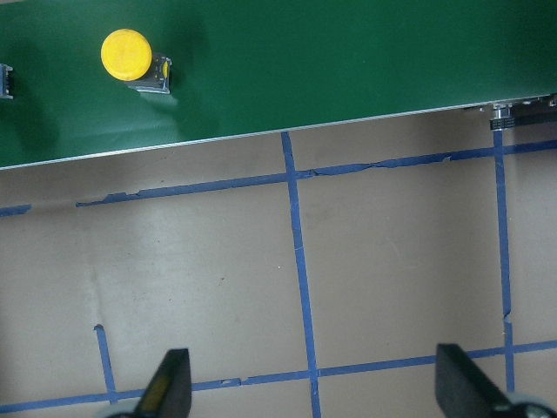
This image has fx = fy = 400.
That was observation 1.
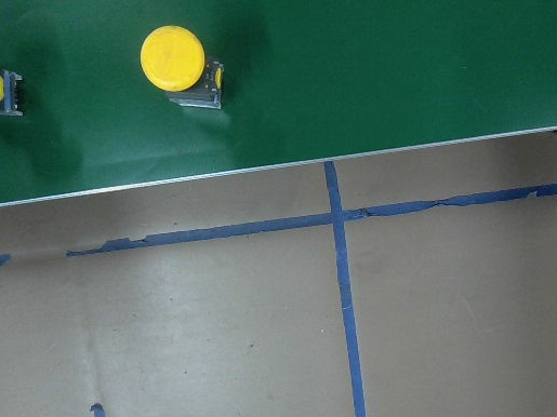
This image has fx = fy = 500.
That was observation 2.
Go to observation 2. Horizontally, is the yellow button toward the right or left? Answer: Left.
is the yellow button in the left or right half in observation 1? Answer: Left.
